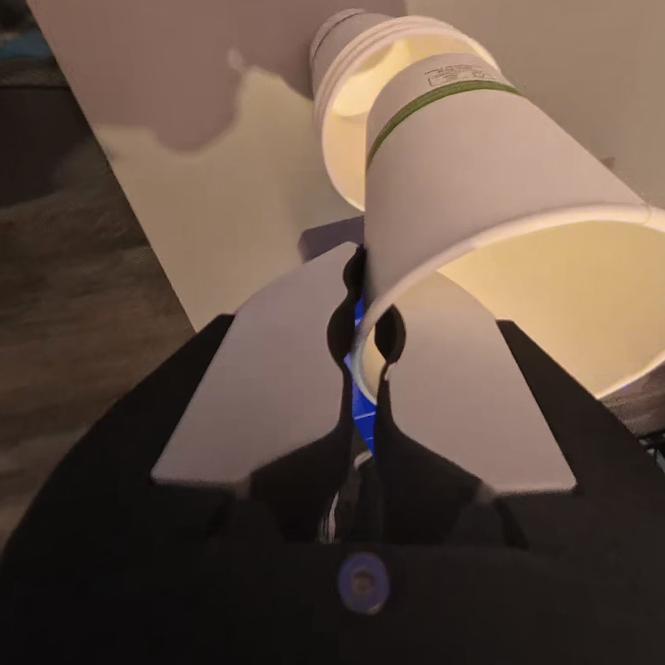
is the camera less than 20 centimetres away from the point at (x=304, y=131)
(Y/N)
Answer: N.
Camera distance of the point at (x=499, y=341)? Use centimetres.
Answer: Around 8.8 centimetres.
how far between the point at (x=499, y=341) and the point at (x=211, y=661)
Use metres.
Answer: Around 0.068 metres.
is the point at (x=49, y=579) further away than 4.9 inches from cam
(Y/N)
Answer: N.
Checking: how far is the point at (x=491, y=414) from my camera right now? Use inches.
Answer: Around 2.9 inches.
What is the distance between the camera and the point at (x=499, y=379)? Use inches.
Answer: Around 3.2 inches.
